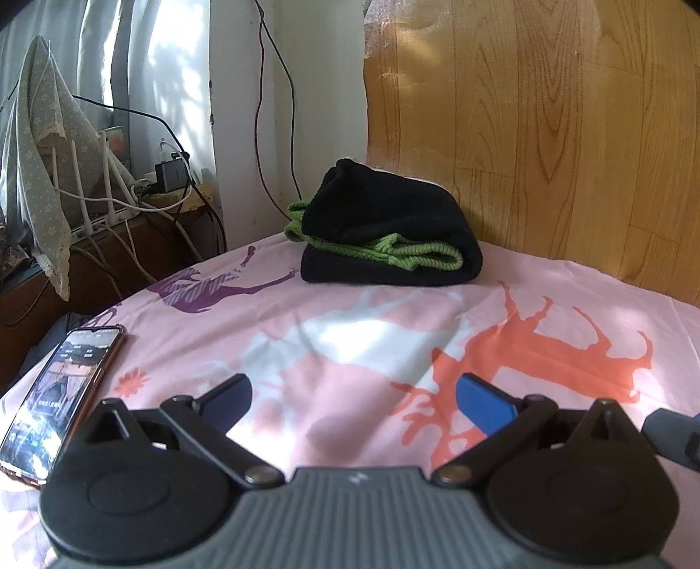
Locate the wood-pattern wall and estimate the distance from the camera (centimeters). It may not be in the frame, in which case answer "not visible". [569, 131], 31.0 cm
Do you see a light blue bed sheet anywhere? no
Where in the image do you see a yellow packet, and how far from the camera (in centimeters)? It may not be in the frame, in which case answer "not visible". not visible
